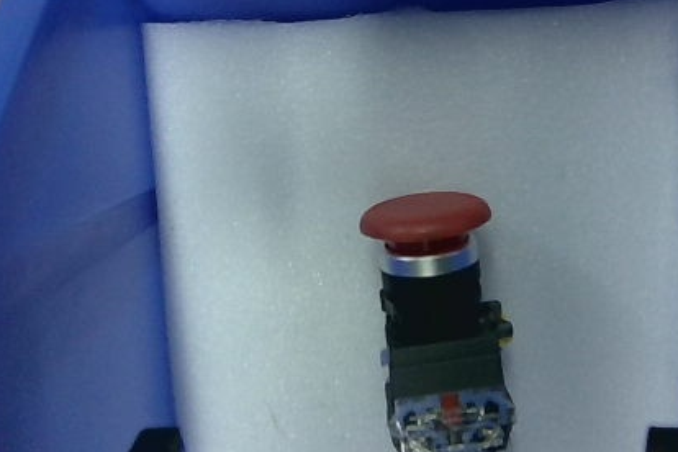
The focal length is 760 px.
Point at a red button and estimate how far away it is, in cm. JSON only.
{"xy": [431, 223], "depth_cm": 20.8}
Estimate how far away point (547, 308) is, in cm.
24.7
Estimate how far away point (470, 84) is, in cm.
23.9
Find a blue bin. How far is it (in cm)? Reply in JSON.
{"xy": [27, 233], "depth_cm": 16.3}
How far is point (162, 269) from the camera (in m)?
0.248
